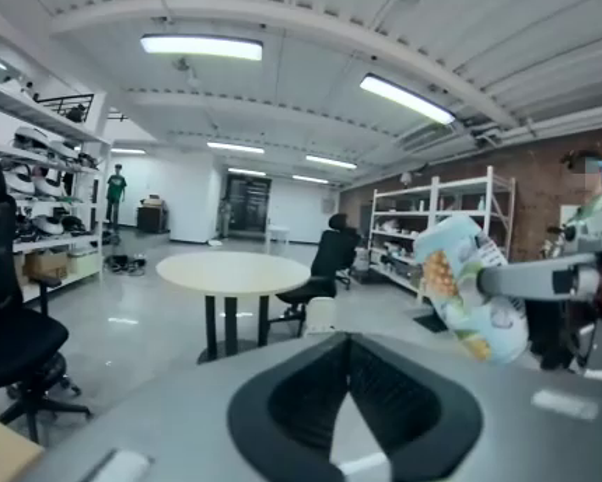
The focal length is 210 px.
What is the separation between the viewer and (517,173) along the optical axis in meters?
1.733

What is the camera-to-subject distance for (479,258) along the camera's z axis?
135 millimetres

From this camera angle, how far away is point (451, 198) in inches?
109.34

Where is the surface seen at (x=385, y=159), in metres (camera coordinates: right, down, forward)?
(1.964, -1.966, 4.506)

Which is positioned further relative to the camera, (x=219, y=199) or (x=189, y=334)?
(x=219, y=199)

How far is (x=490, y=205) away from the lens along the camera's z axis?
1697 millimetres

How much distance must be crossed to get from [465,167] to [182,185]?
6138 mm

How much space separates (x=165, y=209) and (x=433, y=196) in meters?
5.987

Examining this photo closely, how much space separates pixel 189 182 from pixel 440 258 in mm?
5952

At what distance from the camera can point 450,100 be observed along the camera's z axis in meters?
1.828

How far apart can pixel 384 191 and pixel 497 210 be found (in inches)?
133.84

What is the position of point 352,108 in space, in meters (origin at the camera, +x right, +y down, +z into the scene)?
(0.674, -1.907, 2.642)

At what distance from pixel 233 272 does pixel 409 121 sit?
3.136 meters

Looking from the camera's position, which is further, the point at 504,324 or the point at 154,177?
the point at 154,177

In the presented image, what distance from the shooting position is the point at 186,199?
5.151m

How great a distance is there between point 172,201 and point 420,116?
569.8 cm

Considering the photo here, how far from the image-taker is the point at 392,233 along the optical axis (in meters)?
3.592

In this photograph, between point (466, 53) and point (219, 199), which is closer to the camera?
point (466, 53)

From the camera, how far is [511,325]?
10.7 centimetres

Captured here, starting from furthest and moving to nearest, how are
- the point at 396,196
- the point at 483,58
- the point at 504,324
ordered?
the point at 396,196
the point at 483,58
the point at 504,324

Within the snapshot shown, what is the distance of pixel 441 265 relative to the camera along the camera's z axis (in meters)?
0.146

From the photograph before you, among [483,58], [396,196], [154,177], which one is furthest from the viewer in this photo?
[154,177]

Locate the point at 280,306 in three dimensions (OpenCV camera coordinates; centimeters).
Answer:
(-25.0, 76.4, 245.7)
